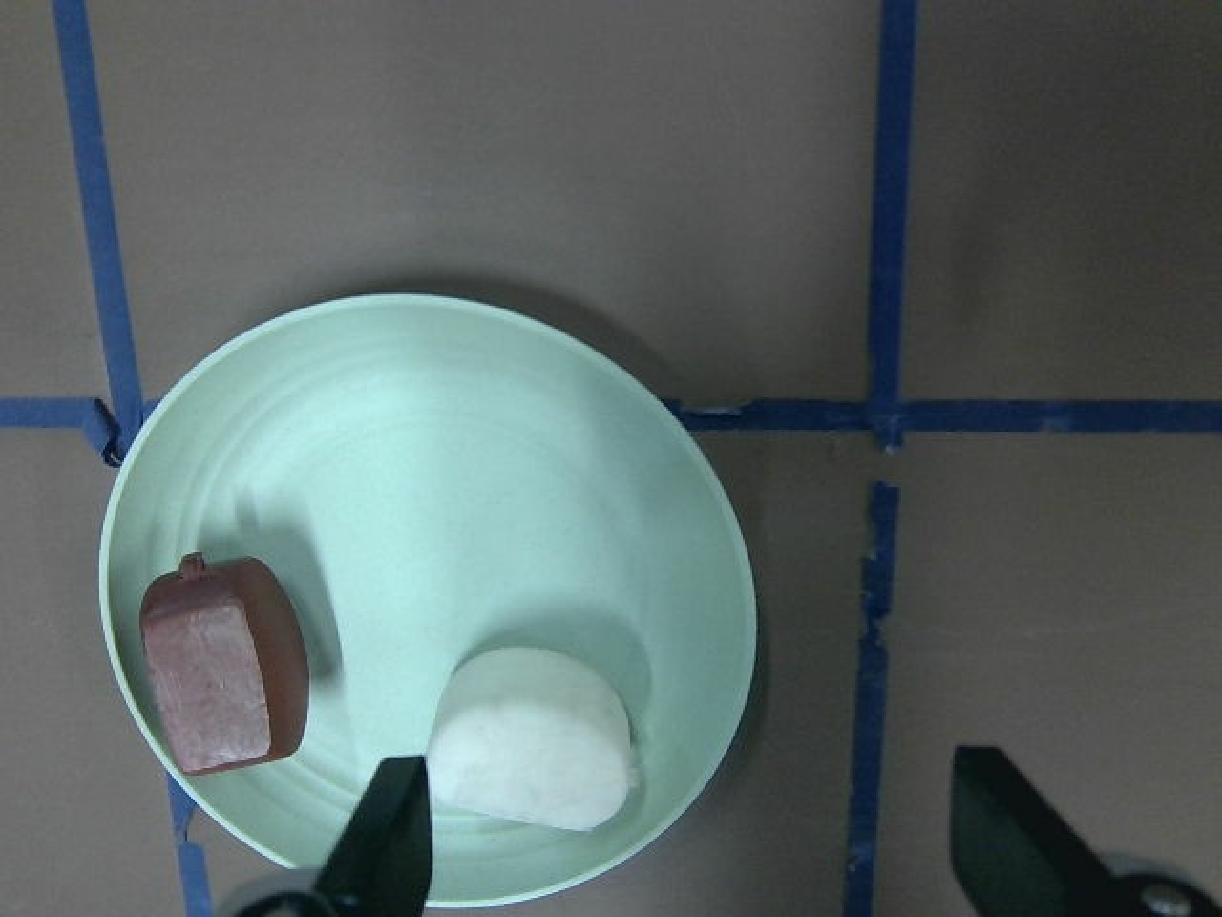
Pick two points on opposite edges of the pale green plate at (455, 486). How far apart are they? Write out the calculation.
Actual size ≈ 19.6 cm
Edge pixels: (107, 510), (749, 683)
Size in pixels = sqrt((749 - 107)^2 + (683 - 510)^2) = 665 px
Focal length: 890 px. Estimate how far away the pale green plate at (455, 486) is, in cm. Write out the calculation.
Depth = focal length * actual size / size in pixels = 890 * 19.6 / 665 = 26.2 cm
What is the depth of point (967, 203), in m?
0.25
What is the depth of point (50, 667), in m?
0.30
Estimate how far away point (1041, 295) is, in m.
0.26
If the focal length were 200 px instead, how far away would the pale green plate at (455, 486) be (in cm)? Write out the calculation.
Depth = focal length * actual size / size in pixels = 200 * 19.6 / 665 = 5.9 cm
